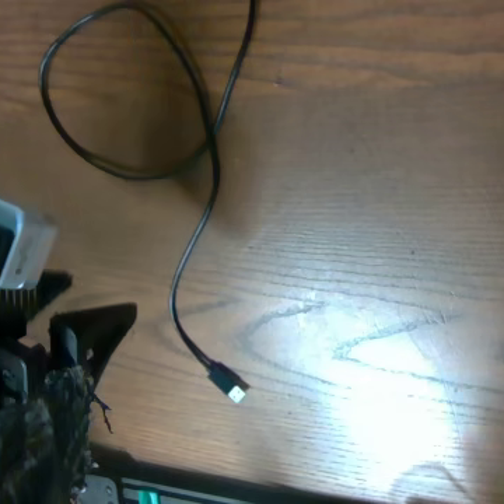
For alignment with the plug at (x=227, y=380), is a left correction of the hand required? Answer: Yes
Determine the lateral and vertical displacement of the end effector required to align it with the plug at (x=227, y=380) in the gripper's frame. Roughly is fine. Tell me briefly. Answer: You'd move 8 centimeters to the left and 23 centimeters down.
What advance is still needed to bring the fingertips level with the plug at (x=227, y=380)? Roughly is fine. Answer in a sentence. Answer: In the gripper's forward direction, the gap from the tips to the plug at (x=227, y=380) measures 28 centimeters.
